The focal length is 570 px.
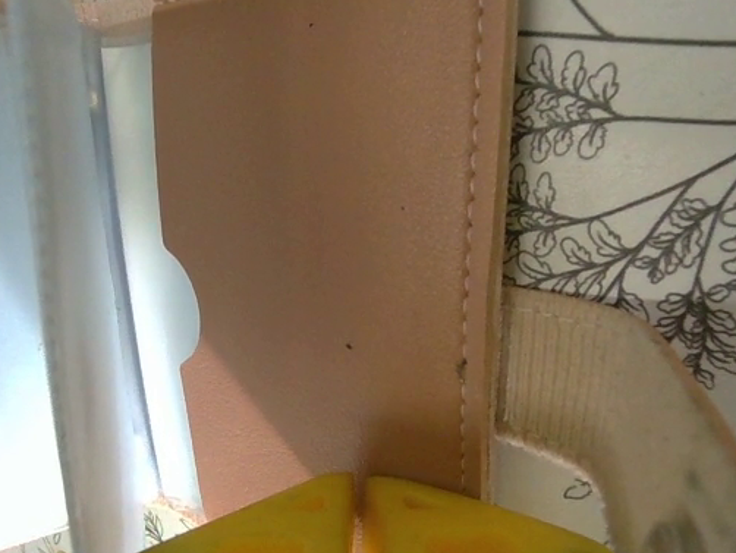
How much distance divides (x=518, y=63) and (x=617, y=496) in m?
0.05

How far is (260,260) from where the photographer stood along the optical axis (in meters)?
0.09

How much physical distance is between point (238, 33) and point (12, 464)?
88 millimetres

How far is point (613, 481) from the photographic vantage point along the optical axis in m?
0.07

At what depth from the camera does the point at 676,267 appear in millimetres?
64

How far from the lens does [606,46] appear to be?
0.06m

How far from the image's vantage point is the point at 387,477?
8.7cm

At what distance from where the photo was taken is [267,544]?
70 millimetres

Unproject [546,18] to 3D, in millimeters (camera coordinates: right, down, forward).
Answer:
(20, -29, 65)

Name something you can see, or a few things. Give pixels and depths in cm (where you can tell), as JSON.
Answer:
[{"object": "see-through sleeve", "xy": [49, 225]}, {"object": "strap", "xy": [576, 370], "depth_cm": 7.1}]

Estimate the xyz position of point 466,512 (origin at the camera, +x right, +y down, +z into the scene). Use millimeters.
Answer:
(13, 31, 75)

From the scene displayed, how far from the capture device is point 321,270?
0.08 metres

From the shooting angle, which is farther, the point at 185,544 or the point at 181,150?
the point at 181,150

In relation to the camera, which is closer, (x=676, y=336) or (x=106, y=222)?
(x=676, y=336)

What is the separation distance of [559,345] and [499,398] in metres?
0.01

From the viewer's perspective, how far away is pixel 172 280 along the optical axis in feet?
0.34

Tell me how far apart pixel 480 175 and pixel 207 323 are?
0.06 metres

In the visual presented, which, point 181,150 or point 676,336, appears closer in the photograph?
point 676,336
